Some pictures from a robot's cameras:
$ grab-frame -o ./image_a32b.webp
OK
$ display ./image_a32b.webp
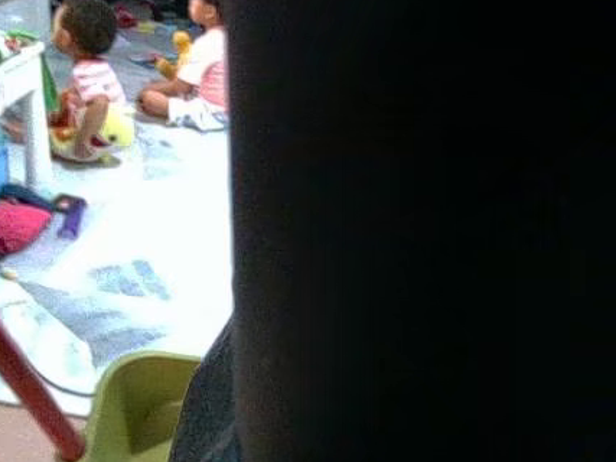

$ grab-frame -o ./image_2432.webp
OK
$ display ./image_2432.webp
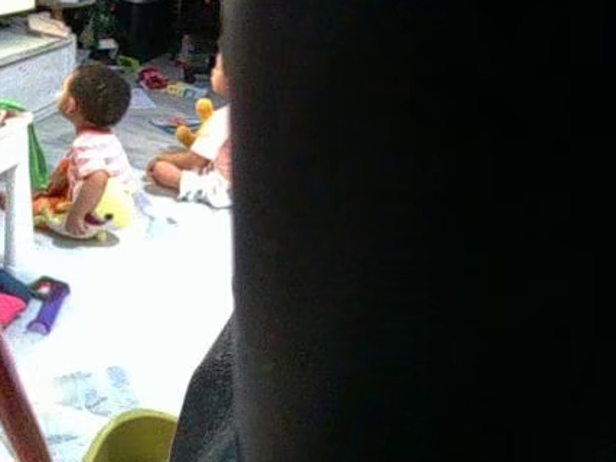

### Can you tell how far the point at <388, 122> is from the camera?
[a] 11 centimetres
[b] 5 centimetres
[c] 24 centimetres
[b]

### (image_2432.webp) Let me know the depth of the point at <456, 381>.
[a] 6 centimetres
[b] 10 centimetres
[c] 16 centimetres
[a]

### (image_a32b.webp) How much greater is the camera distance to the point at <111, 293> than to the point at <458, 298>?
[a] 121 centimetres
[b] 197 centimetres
[a]

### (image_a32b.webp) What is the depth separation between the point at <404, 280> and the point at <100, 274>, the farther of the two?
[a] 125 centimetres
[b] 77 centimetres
[a]

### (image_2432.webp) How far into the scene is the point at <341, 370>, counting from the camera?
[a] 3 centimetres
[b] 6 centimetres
[b]

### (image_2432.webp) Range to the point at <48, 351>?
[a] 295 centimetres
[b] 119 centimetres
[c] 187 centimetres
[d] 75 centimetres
[b]

